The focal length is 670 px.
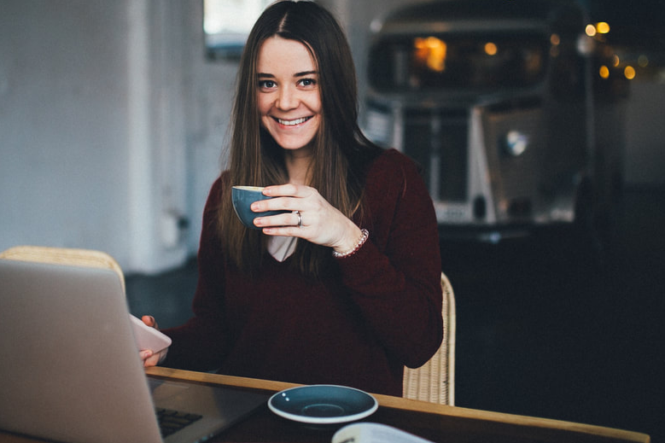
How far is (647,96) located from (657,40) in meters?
3.63

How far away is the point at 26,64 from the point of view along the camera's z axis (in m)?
3.63

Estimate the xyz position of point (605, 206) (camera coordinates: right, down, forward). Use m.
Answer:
(2.49, -0.13, 6.20)

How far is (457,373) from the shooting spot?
2.94m

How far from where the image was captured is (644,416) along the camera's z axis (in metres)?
2.49

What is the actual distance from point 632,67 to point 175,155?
1427cm

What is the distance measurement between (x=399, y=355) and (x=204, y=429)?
1.57ft

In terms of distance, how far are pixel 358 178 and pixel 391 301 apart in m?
0.30

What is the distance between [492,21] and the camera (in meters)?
5.07

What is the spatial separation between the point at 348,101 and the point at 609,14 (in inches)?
735

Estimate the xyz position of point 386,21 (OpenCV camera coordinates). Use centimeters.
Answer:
(45, -166, 552)

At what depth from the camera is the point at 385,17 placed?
5.70 m

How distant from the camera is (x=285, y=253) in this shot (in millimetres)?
1322

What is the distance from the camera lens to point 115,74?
14.2 ft

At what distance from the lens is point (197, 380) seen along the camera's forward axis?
1.03 m

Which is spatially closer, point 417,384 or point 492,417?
point 492,417

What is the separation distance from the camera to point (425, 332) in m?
1.18

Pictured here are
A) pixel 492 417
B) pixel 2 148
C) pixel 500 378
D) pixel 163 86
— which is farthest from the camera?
pixel 163 86

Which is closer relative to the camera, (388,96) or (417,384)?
(417,384)

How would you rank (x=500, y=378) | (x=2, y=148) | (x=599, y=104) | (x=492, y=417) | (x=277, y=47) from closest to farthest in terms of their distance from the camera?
(x=492, y=417), (x=277, y=47), (x=500, y=378), (x=2, y=148), (x=599, y=104)

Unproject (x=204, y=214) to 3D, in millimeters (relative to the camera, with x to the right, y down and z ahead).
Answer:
(-280, -15, 1455)

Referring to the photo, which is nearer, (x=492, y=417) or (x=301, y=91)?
(x=492, y=417)

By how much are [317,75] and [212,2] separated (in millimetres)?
4466
